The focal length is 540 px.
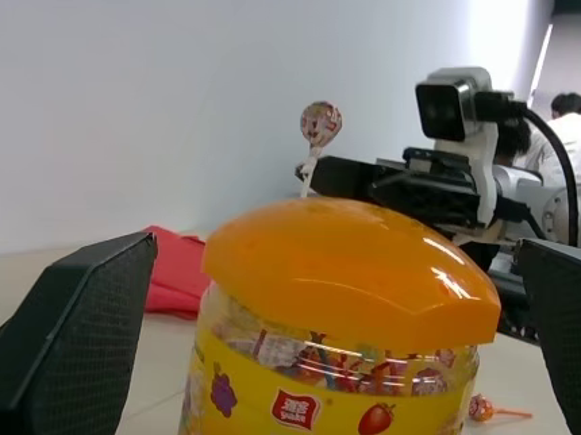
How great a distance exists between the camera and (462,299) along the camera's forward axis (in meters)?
0.195

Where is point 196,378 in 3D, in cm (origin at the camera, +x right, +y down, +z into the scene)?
(-4.1, 7.0, 23.2)

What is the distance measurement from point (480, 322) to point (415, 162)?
0.530 feet

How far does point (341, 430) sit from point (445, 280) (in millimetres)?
68

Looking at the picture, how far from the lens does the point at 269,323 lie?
208 mm

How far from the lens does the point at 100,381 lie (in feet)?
0.242

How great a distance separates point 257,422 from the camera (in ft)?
0.677

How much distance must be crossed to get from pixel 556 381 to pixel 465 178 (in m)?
0.236

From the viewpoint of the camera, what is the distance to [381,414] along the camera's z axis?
0.645 ft

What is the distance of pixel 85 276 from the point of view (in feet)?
0.237

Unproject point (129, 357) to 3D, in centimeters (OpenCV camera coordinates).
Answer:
(-2.6, 2.3, 8.6)

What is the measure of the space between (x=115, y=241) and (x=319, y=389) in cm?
12.9

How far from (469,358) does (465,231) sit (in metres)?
0.114

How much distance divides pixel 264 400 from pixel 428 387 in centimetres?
6.2

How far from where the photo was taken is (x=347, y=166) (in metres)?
0.333

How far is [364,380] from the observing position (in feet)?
0.642

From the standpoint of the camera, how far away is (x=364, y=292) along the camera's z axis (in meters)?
0.193

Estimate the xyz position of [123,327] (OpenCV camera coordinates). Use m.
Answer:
(-0.026, 0.017, 0.084)
